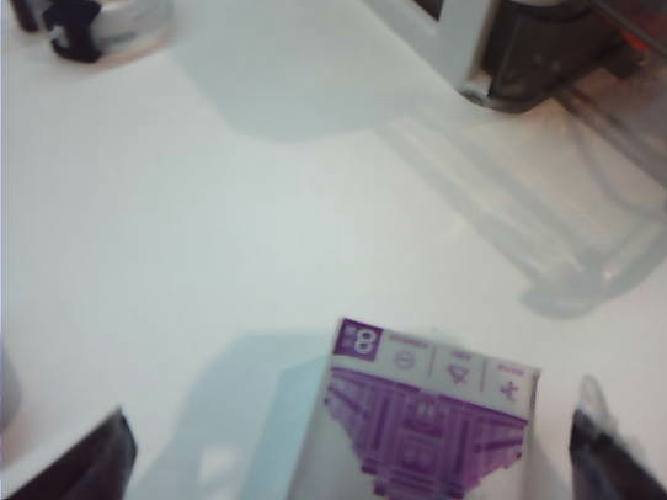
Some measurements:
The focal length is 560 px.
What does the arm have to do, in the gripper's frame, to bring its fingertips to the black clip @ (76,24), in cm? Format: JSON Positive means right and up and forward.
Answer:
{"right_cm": -11.6, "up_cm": 3.7, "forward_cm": 15.3}
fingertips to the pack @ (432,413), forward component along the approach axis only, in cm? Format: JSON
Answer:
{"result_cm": 2.7}
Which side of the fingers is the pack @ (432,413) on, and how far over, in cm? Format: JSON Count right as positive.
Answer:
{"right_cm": 1.6}
